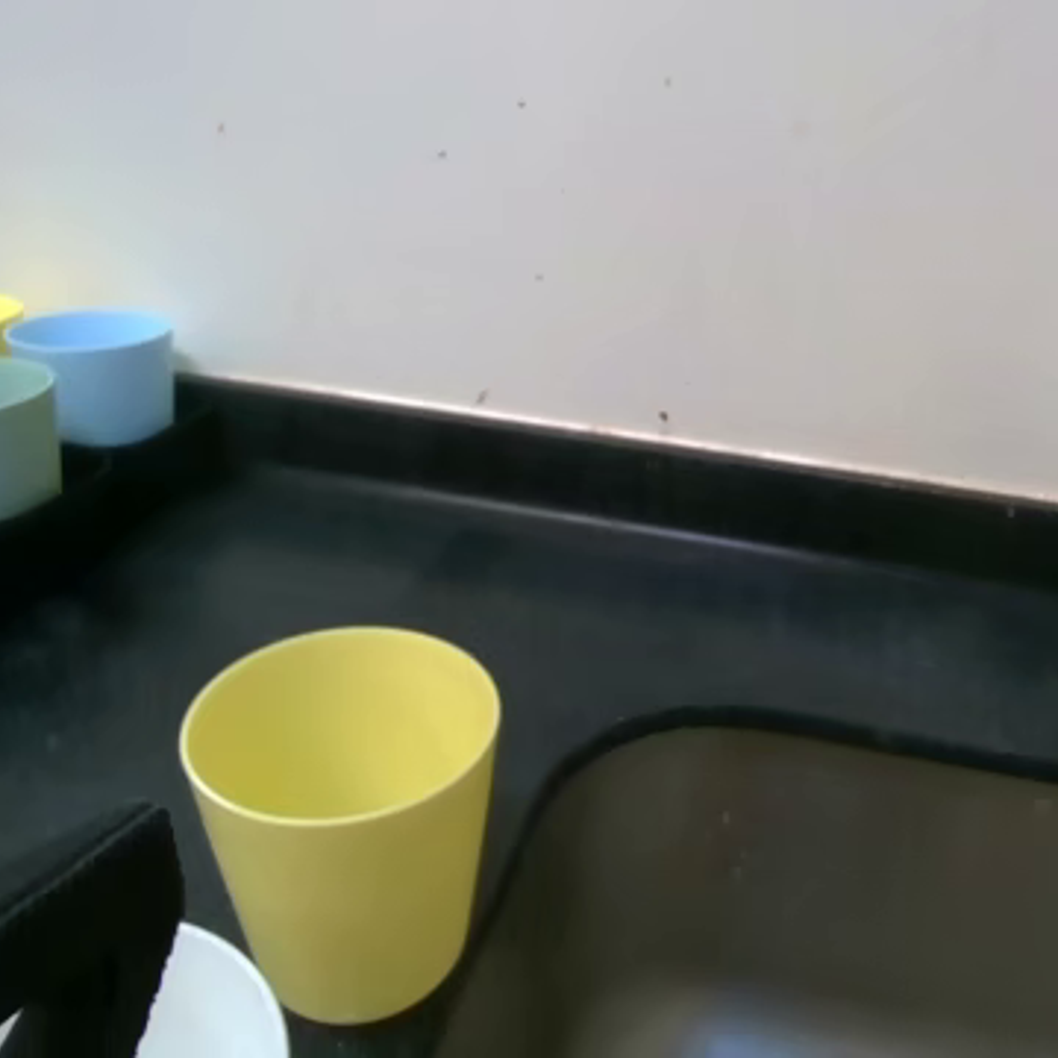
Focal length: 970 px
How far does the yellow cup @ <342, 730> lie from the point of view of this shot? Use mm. around 270 mm
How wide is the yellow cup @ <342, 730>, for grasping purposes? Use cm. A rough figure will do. around 6 cm
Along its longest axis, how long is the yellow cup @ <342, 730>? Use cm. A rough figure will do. around 10 cm
